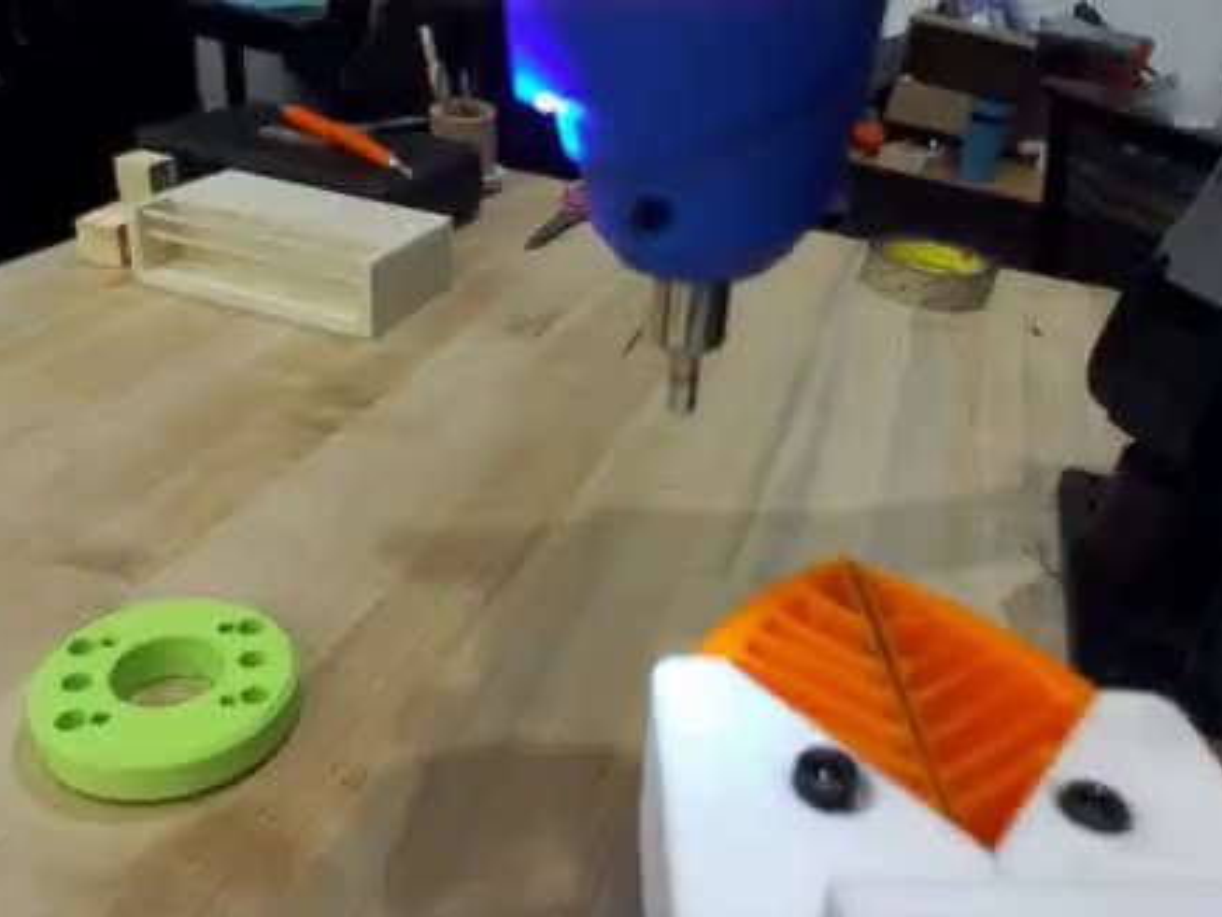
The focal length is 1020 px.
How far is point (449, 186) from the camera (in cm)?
81.9
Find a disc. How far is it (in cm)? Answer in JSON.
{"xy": [161, 691], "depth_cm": 37.4}
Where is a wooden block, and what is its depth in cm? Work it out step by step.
Position in the image: (292, 248)
Edges: (131, 218), (446, 288)
Apparent span = √((446 - 131)² + (288 - 218)²) = 323 px
Real span ≈ 21.3 cm
Depth = focal length · real span / apparent span = 1020 · 21.3 / 323 = 67.3 cm
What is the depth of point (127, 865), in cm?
31.6
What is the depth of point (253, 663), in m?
0.37
